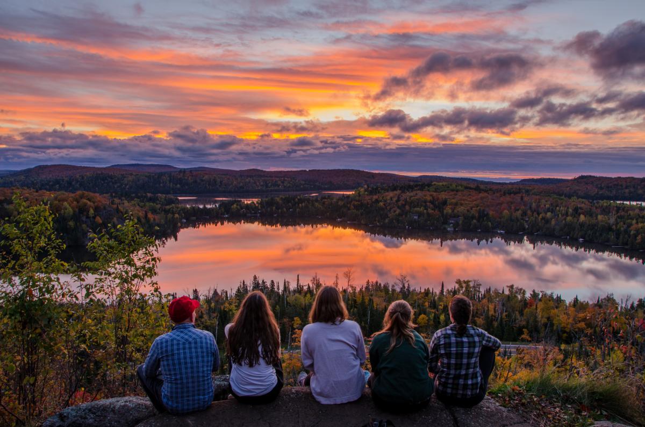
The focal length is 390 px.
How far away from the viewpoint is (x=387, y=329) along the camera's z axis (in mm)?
4078

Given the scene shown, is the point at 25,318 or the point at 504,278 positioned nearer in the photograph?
the point at 25,318

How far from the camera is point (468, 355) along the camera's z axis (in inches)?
165

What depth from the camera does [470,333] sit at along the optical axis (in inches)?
165

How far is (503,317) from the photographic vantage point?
44.8 meters

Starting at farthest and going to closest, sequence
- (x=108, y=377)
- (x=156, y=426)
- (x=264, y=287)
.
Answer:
(x=264, y=287)
(x=108, y=377)
(x=156, y=426)

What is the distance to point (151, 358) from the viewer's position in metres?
3.99

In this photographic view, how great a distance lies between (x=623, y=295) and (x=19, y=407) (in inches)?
2809

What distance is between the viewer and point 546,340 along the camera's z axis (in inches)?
1507

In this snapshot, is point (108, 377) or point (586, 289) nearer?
point (108, 377)

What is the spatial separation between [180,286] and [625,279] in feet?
239

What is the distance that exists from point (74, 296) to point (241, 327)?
3204 millimetres

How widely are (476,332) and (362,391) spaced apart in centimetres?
142

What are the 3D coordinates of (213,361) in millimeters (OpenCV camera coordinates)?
(-1153, 1563, 4148)

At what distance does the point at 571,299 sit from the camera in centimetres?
5731

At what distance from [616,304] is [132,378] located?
8.69 m

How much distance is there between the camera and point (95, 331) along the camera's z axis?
612 centimetres

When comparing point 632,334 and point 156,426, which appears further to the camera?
point 632,334

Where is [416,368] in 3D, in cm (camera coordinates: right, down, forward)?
(95, 157, 397)

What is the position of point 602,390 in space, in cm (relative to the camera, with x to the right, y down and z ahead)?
(354, 223, 494)

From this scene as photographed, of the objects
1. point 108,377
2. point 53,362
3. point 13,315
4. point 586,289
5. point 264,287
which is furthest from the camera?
point 586,289

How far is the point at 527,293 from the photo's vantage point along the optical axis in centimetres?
5822

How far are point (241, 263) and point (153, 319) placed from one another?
61.1 metres
